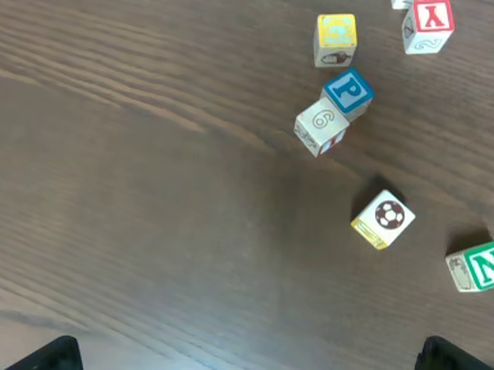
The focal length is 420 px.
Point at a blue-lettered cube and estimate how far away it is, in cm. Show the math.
Pixel: (349, 92)
Edge pixels: (334, 79), (365, 110)
Apparent size = sqrt((365 - 334)^2 + (110 - 79)^2) = 44 px
Real size: about 3.4 cm
Depth = focal length * real size / apparent size = 420 * 3.4 / 44 = 32.5 cm
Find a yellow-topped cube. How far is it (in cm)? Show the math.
Pixel: (335, 36)
Edge pixels: (335, 14), (335, 65)
Apparent size = 65 - 14 = 51 px
Real size: about 4.0 cm
Depth = focal length * real size / apparent size = 420 * 4.0 / 51 = 32.9 cm
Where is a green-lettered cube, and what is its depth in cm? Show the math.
Pixel: (479, 266)
Edge pixels: (474, 248), (487, 289)
Apparent size = sqrt((487 - 474)^2 + (289 - 248)^2) = 43 px
Real size: about 3.0 cm
Depth = focal length * real size / apparent size = 420 * 3.0 / 43 = 29.3 cm
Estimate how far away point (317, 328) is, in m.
0.316
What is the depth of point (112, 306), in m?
0.325
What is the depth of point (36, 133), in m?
0.358
